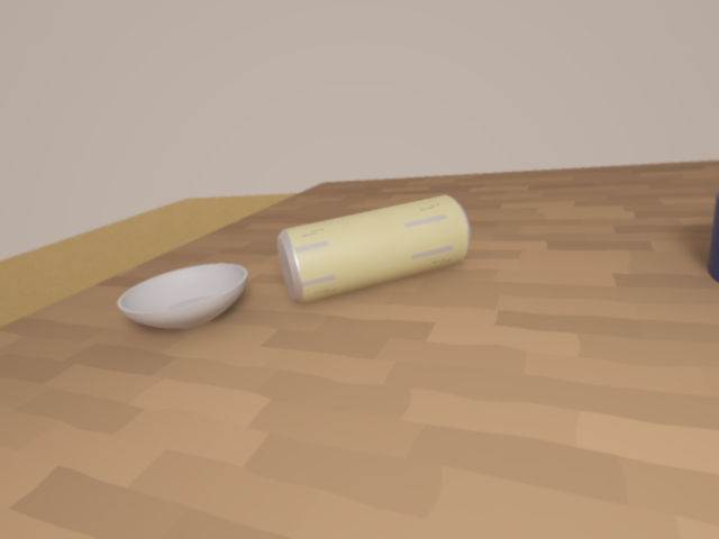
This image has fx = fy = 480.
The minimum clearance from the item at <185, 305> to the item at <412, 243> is 2.5cm.
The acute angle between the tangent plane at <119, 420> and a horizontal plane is 0°.
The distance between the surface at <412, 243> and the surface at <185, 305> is 17.0cm.
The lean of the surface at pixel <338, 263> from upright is 8°.
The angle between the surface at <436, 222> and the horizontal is 56°.
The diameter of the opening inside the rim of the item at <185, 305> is 8.2cm.
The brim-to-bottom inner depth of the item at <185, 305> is 1.9cm.
